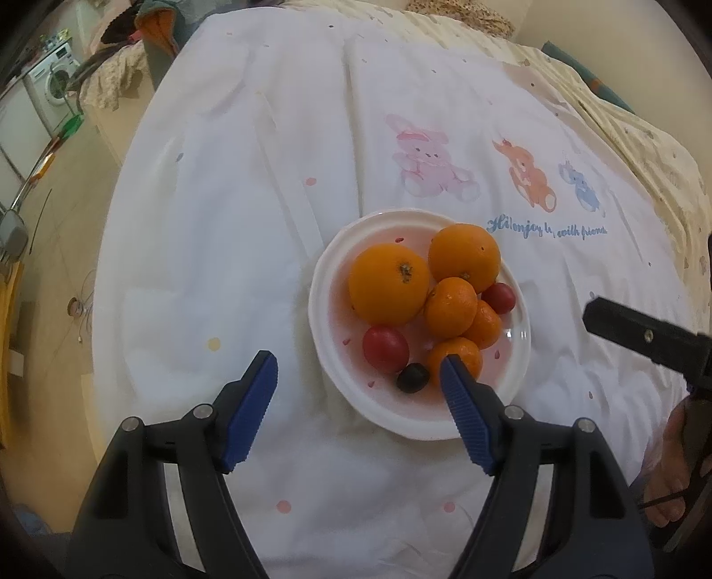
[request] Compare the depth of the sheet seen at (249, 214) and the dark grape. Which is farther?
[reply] I'd go with the sheet.
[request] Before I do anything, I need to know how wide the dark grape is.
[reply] That'd be about 1.0 in.
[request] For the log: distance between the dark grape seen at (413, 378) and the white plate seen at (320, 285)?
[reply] Around 3.7 in.
